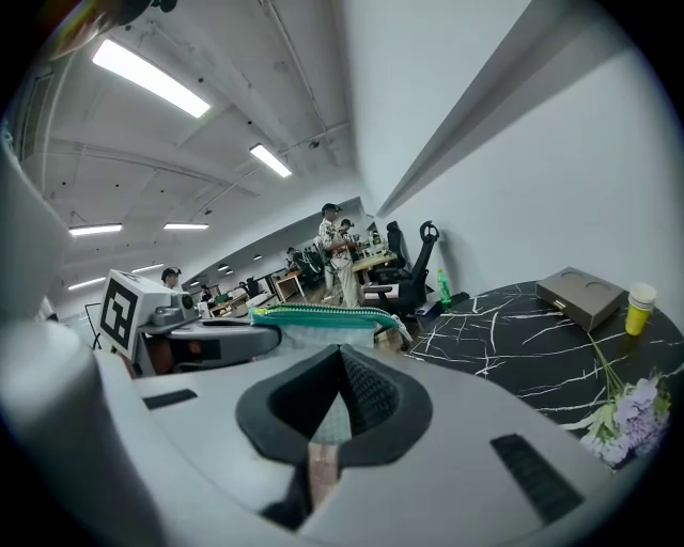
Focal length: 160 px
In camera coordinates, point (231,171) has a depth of 2.67 metres.
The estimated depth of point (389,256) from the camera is 1.99 metres.
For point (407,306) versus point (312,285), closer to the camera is point (407,306).
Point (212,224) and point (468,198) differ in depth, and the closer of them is point (468,198).
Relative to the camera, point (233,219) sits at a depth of 4.14 metres.
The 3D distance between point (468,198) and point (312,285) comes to 4.84 metres.
